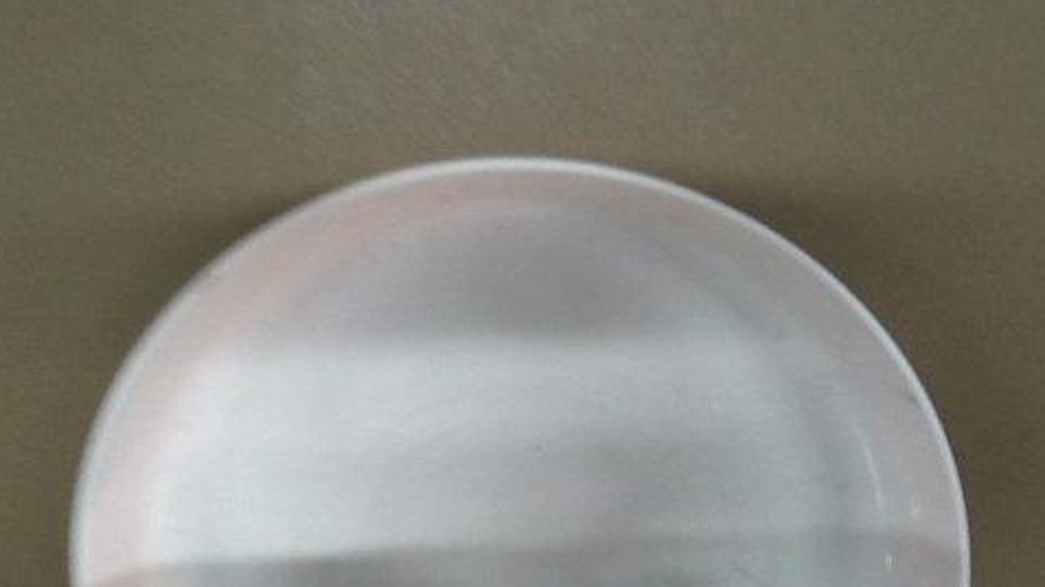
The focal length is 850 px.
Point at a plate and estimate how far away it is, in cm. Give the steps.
Position in the image: (476, 393)
Edge pixels: (99, 418), (962, 512)
Size in the image = sqrt((962 - 99)**2 + (512 - 418)**2) = 868 px
Real size ~ 17.1 cm
Distance from the camera = focal length * real size / size in the image = 850 * 17.1 / 868 = 16.7 cm
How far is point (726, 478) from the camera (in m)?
0.19
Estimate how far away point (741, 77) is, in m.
0.17
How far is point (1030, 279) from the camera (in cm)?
17.4
